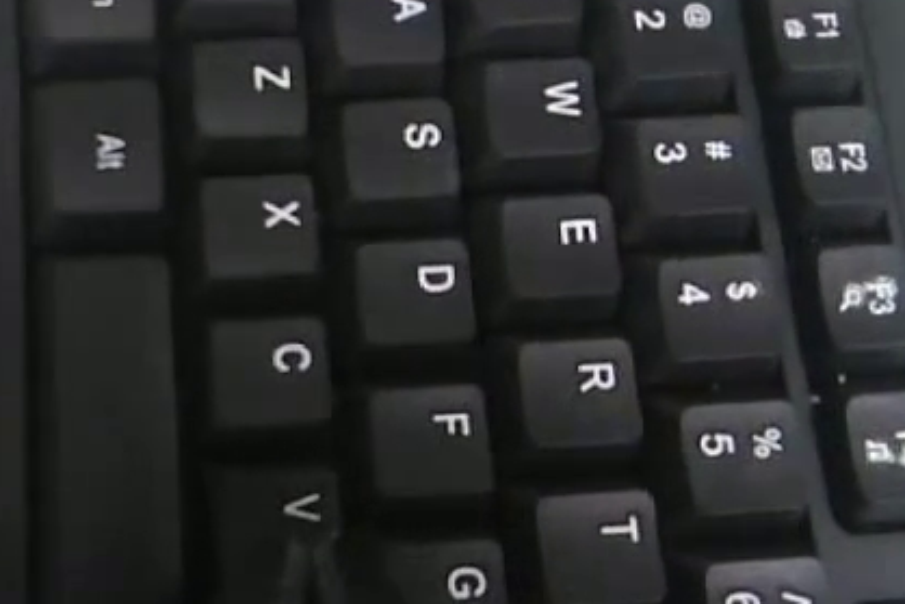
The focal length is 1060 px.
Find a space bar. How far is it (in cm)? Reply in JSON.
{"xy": [107, 462], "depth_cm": 12.9}
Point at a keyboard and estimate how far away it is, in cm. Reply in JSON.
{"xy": [509, 250], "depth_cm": 13.5}
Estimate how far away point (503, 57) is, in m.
0.14
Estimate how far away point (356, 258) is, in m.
0.13
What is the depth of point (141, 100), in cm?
13.7
